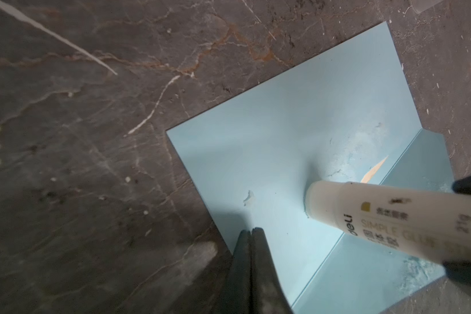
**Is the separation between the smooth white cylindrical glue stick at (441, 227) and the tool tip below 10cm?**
Yes

